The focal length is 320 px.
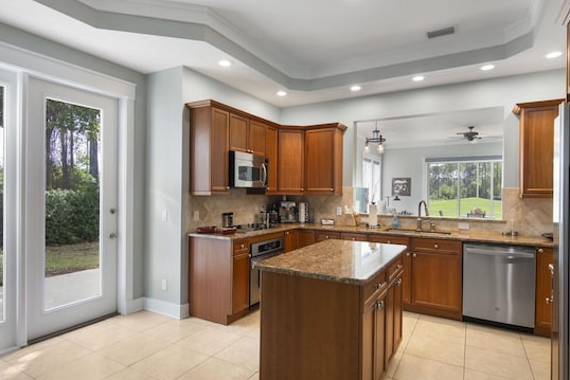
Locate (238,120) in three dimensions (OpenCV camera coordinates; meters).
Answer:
(-0.59, -0.89, 4.15)

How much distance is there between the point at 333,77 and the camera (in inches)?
181

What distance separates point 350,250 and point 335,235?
1825 mm

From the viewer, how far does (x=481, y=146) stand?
7687mm

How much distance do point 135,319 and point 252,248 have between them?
1538 mm

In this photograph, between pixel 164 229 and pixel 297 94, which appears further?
pixel 297 94

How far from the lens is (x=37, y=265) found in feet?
10.1

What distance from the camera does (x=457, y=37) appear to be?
373 cm

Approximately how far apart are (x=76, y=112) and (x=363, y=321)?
3495 mm

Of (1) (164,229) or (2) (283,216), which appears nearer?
(1) (164,229)

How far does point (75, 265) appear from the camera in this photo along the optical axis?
3.43 m

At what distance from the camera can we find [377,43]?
3.92m

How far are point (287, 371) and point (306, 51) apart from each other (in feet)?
11.9

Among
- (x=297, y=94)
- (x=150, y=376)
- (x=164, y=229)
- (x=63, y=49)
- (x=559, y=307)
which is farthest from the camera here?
(x=297, y=94)

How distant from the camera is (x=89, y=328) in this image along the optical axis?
3.35 m

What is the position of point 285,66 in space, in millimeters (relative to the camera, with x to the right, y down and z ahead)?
(5, -1711, 4502)

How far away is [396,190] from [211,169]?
6.45 metres

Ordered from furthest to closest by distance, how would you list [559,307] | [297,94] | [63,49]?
1. [297,94]
2. [63,49]
3. [559,307]

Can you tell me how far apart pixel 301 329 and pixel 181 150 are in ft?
8.31

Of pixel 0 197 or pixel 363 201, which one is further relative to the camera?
pixel 363 201

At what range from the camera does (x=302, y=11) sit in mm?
3184

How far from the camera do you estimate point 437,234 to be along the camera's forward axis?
395cm

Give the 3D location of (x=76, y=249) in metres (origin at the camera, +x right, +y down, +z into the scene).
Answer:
(-2.22, 0.63, 3.43)
